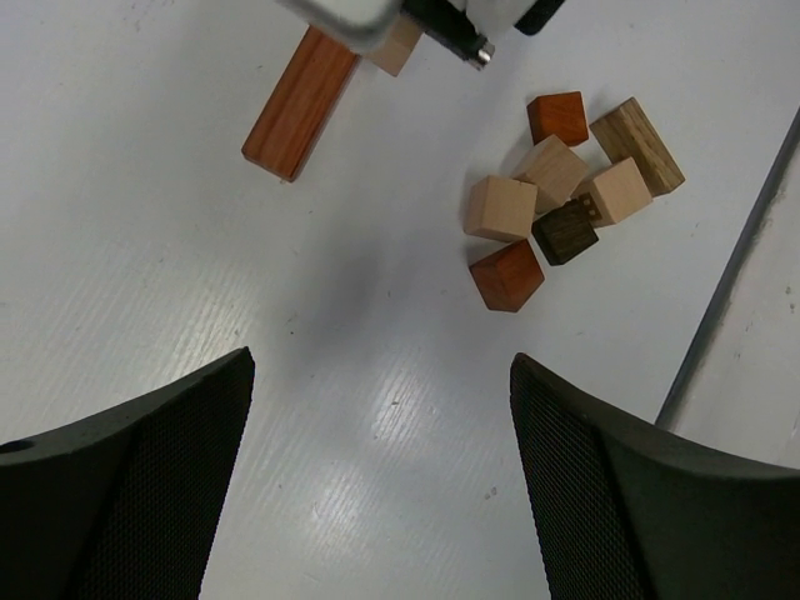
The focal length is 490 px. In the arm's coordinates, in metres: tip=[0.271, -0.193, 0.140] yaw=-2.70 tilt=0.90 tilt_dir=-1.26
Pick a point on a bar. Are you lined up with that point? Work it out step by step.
Bar: pixel (300, 104)
Where the gripper would land, going straight down: (350, 335)
Gap right in the image ≈ -0.030 m
Gap up in the image ≈ 0.125 m
Image right, in the arm's axes = (cos(yaw), sin(yaw)) = (cos(-2.70), sin(-2.70)) = (-0.904, -0.427)
Image up, in the arm's axes = (-sin(yaw), cos(yaw)) = (0.427, -0.904)
Move = gap right × image right + gap up × image up = -0.030 × (-0.904, -0.427) + 0.125 × (0.427, -0.904) = (0.080, -0.100) m
Target = tip + move = (0.271, -0.193) + (0.080, -0.100) = (0.351, -0.293) m
Distance to move = √(0.080² + (-0.100)²) = 0.128 m
Lined up (within 0.02 m)? 0.128 ≥ 0.02, so no
